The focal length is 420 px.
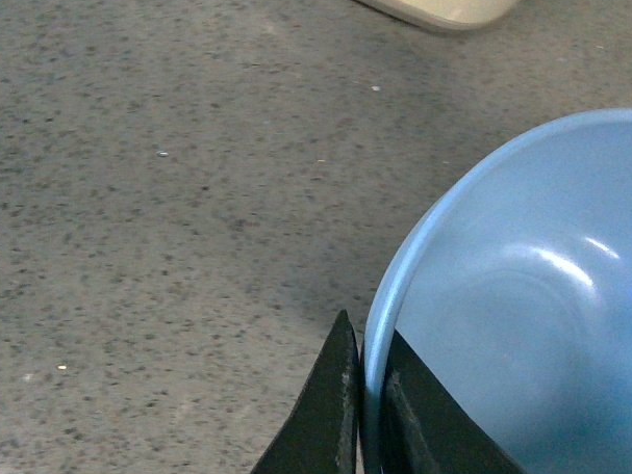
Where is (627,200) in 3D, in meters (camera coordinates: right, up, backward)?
(0.091, 0.011, -0.121)

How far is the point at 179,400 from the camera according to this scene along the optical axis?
0.529 ft

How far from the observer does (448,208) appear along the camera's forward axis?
0.082 metres

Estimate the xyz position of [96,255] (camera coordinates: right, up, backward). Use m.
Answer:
(-0.086, -0.007, -0.161)

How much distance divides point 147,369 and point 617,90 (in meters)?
0.310

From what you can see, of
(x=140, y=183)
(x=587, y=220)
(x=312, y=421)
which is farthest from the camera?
(x=140, y=183)

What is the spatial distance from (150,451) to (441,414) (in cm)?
13.2

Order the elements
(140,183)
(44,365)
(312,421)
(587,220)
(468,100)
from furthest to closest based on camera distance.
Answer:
(468,100)
(140,183)
(44,365)
(587,220)
(312,421)

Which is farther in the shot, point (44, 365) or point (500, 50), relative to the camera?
point (500, 50)

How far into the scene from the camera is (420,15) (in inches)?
7.76

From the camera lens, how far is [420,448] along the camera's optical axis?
61 millimetres

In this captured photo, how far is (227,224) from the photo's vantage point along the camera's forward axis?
0.179m

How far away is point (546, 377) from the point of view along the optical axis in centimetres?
13.7

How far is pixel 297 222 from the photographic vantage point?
18.8 centimetres

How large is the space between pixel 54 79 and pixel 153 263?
8.7cm

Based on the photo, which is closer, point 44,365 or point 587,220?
point 587,220

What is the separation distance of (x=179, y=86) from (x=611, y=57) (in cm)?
26.8

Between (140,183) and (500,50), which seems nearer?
(140,183)

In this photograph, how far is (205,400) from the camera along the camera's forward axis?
16.4 cm

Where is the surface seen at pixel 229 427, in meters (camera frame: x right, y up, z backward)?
(-0.034, -0.076, -0.164)

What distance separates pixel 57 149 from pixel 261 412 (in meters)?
0.134

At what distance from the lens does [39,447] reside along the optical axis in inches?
5.76

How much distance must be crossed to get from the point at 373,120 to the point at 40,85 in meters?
0.147
